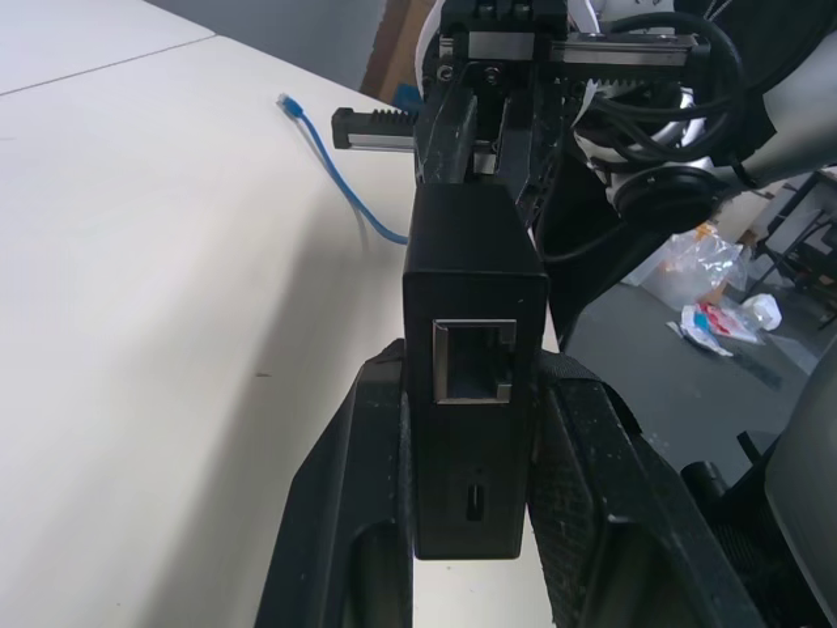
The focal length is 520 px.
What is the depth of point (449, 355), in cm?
7.6
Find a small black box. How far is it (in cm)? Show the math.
Pixel: (470, 353)
Edge pixels: (407, 371), (535, 371)
Apparent span = 535 − 407 = 128 px
True span ≈ 1.9 cm
Depth = focal length × true span / apparent span = 520 × 1.9 / 128 = 7.7 cm
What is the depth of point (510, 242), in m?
0.083
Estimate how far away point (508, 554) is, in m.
0.089
